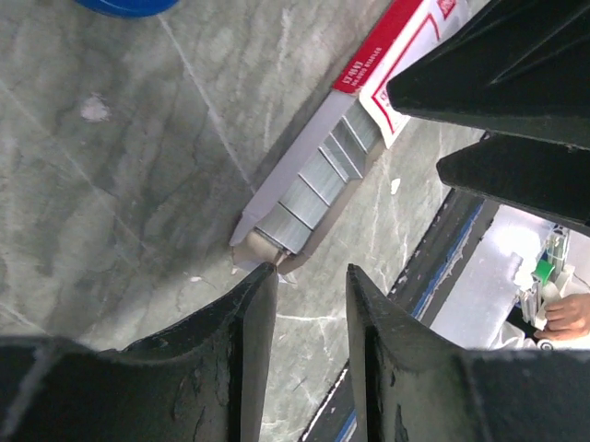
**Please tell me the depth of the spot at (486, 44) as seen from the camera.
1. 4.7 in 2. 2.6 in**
1

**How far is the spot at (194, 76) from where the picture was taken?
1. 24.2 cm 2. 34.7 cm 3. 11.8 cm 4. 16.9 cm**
3

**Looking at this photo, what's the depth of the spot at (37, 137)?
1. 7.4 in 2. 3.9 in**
2

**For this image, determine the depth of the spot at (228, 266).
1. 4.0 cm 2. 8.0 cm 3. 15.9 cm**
3

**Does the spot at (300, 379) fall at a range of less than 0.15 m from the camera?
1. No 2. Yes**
1

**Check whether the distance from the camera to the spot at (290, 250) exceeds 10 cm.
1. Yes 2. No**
1

